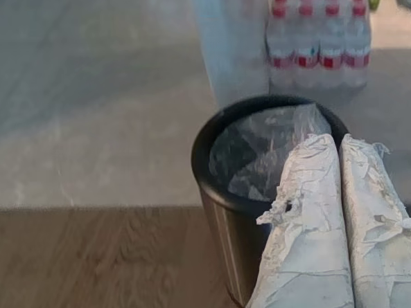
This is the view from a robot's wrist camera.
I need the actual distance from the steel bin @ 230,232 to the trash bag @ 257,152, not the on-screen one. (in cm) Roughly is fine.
Just about 11 cm.
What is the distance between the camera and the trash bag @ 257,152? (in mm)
That's 593 mm.
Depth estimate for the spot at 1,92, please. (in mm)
Somewhere near 1375 mm.
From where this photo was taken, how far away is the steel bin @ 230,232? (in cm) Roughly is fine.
Around 57 cm.
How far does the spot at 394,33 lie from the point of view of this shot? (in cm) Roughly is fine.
125 cm or so.
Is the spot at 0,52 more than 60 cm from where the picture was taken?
yes
